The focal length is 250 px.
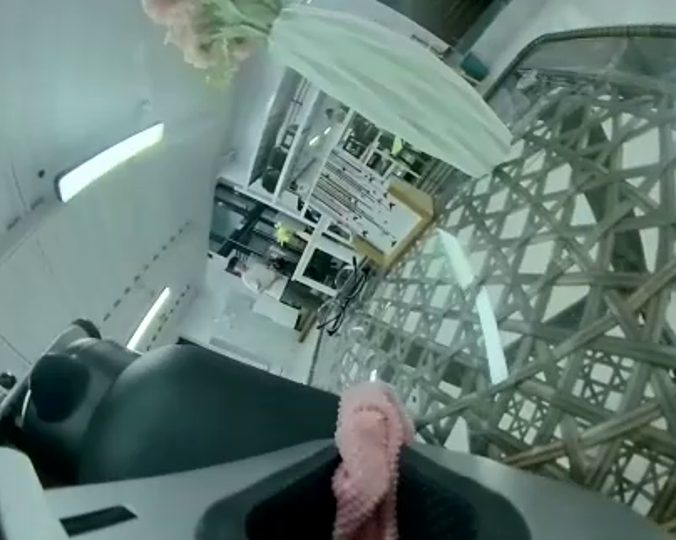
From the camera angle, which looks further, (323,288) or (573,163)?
(323,288)

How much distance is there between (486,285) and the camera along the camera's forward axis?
0.16 metres

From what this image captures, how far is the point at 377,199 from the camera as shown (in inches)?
11.63

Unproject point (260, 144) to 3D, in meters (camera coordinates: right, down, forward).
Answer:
(-0.942, -1.517, 2.951)

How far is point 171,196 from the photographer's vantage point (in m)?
3.33

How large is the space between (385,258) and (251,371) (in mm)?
245

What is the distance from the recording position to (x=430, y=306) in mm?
215

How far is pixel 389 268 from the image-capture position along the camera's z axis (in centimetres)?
34.9

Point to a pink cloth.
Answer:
[373,448]

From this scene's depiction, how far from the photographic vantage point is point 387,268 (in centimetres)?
35.1

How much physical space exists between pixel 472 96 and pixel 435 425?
24.4 cm

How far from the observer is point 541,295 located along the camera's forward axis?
112 millimetres

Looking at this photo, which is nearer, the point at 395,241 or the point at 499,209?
the point at 499,209

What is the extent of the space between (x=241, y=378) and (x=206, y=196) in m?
4.79

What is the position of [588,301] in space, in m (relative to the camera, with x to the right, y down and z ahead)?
(0.115, 0.010, 0.084)

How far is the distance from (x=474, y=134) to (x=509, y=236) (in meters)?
0.09

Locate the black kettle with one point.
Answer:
[169,407]

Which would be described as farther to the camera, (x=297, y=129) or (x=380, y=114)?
(x=297, y=129)

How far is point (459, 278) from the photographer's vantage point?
0.19 metres
